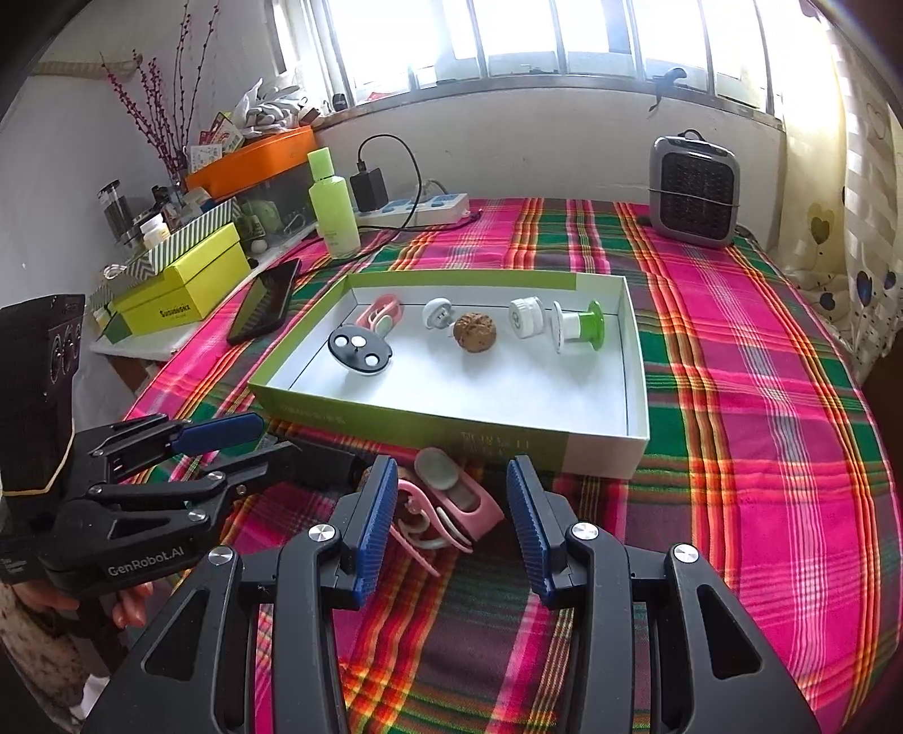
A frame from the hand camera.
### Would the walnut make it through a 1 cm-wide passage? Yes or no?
no

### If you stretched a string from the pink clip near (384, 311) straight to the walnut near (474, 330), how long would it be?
Around 8.5 cm, point to point.

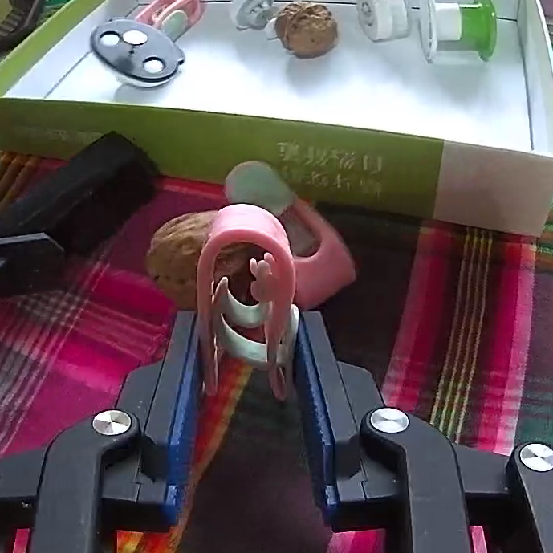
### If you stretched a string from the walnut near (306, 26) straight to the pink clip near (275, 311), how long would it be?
Around 14.8 cm, point to point.

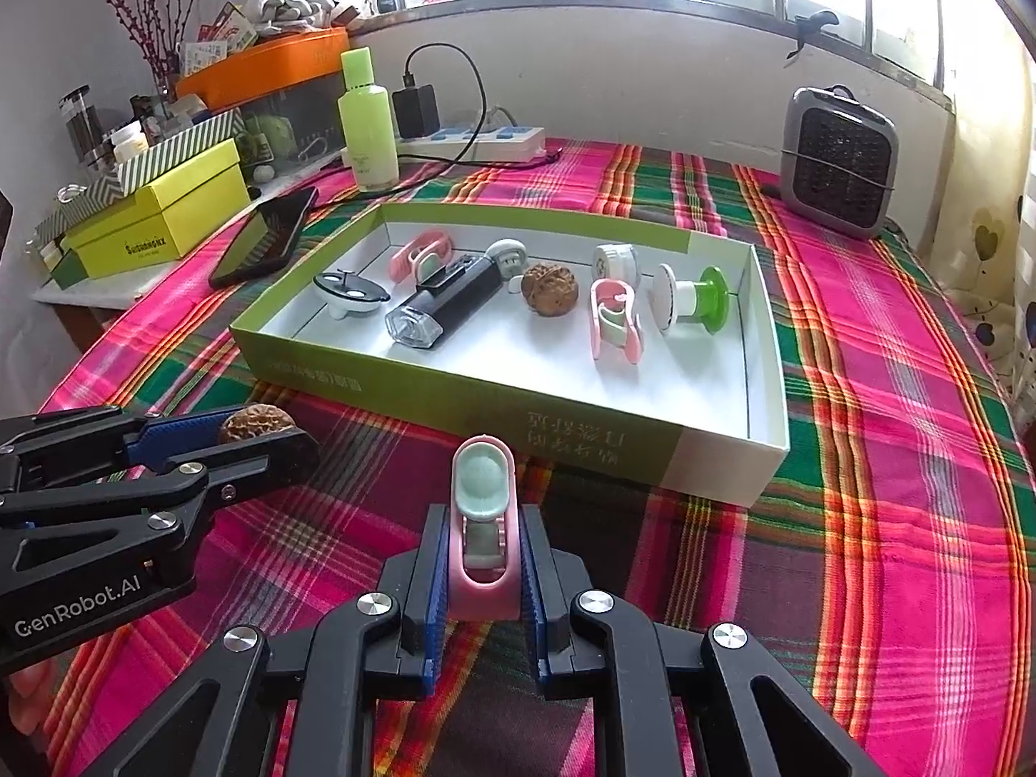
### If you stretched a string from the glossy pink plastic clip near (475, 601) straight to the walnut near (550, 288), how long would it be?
Around 15.4 cm, point to point.

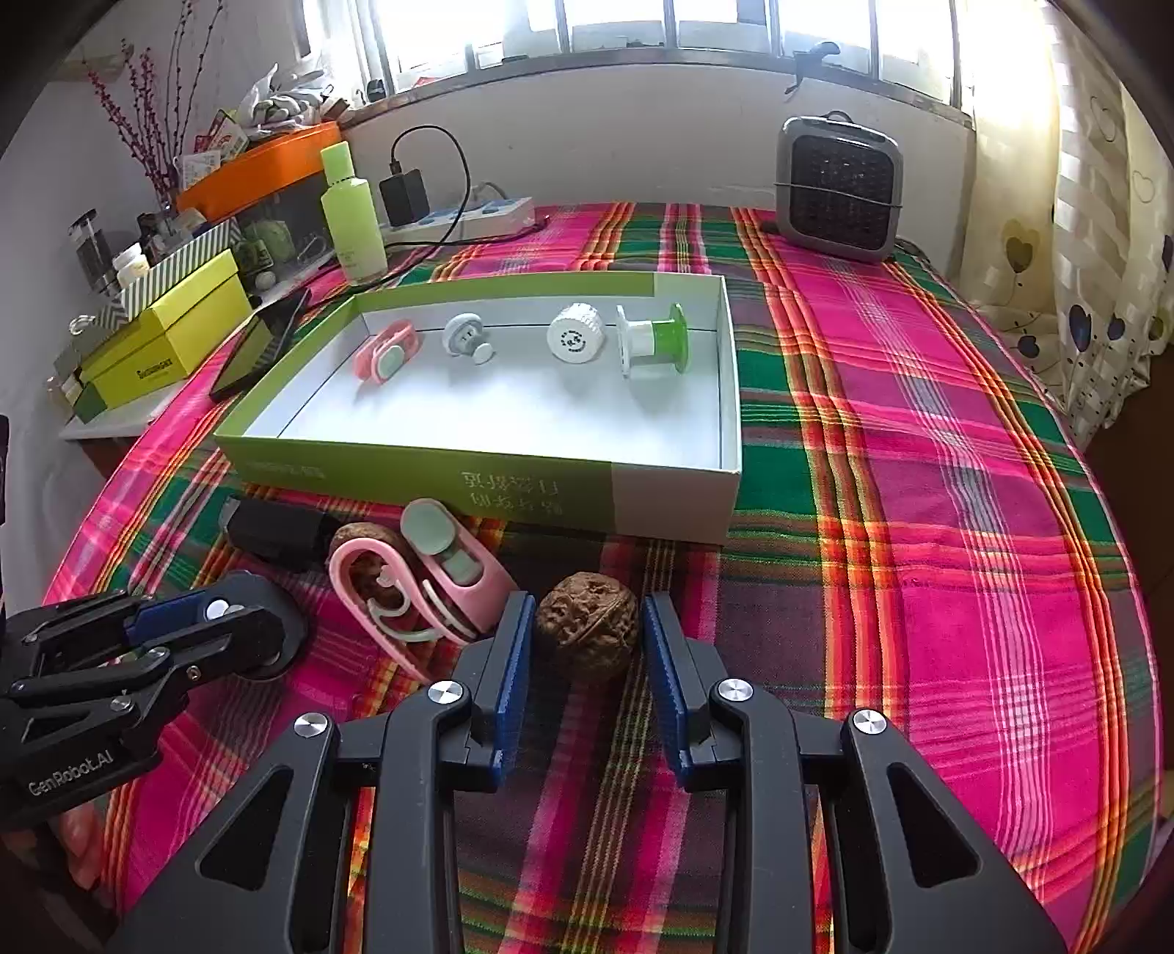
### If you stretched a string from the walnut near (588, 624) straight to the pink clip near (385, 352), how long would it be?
Around 20.5 cm, point to point.

